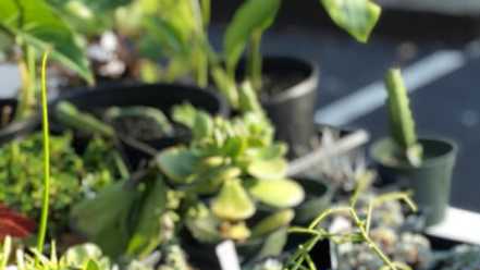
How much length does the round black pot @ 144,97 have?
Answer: 21 cm.
